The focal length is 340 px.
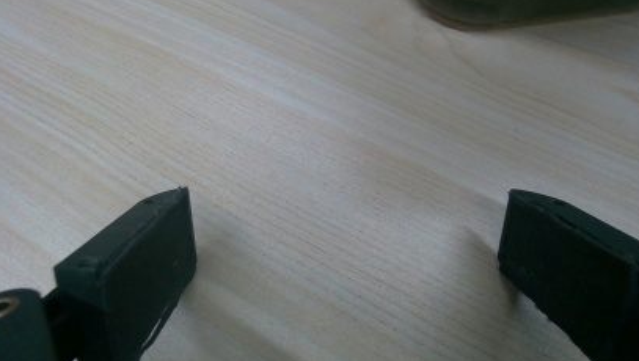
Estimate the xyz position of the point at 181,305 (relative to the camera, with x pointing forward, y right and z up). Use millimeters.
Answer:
(93, -38, -34)

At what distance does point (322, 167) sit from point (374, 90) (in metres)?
0.039

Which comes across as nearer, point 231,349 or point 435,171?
point 231,349

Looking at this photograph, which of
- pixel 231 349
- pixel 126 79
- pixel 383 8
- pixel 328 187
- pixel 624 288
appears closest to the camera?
pixel 624 288

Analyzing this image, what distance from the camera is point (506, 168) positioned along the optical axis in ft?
0.374

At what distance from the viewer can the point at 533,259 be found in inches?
3.00

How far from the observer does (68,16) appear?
0.148 m

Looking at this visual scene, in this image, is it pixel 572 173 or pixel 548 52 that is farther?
pixel 548 52

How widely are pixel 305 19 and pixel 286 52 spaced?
0.022 m

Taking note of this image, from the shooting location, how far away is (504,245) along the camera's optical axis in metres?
0.090

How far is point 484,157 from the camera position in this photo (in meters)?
0.116

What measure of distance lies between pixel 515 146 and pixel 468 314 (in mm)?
61

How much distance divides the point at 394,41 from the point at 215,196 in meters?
0.096

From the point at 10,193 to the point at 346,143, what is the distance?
111mm

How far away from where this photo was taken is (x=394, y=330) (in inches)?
3.58

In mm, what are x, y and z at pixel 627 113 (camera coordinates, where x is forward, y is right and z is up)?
(125, 113, 24)

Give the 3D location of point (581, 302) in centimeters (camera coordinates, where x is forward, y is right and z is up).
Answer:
(6.5, 5.0, -2.3)

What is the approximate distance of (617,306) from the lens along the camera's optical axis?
0.058 meters

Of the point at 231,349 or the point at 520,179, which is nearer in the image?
the point at 231,349

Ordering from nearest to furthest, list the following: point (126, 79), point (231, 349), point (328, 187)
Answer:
point (231, 349) < point (328, 187) < point (126, 79)

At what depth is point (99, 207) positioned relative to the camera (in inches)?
4.18

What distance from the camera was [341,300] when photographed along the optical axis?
9.4 cm

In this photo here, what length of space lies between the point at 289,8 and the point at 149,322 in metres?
0.137
